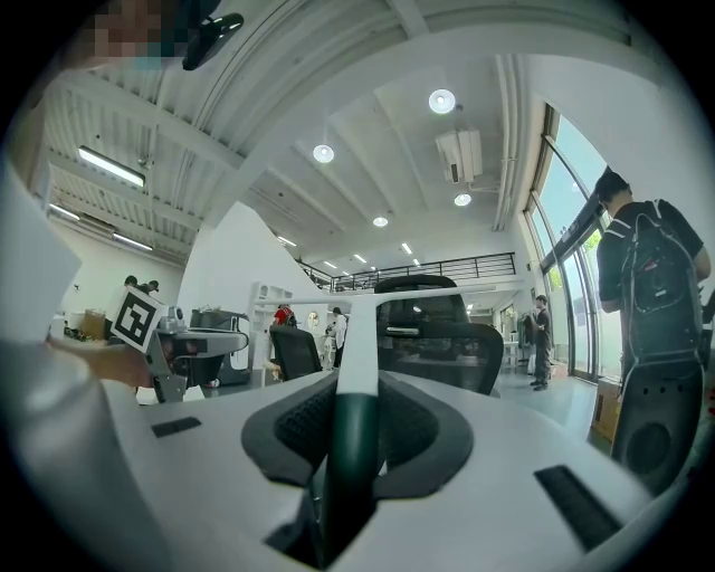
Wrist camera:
depth to point [459, 183]: 392 centimeters
camera-to-point [364, 206] distance: 561 centimeters
point [485, 180] depth value: 344 centimeters
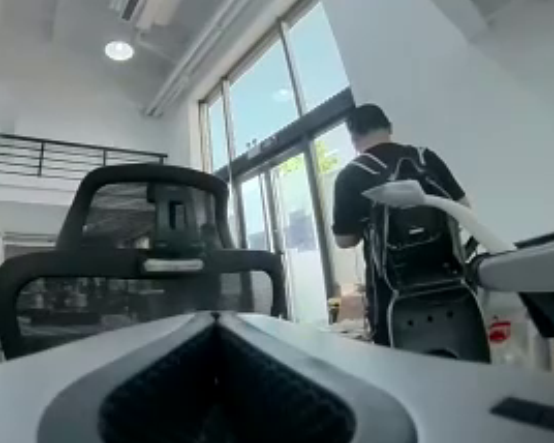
depth to point [238, 112]: 474 centimeters
camera-to-point [156, 79] distance: 547 centimeters
point [156, 141] depth value: 578 centimeters
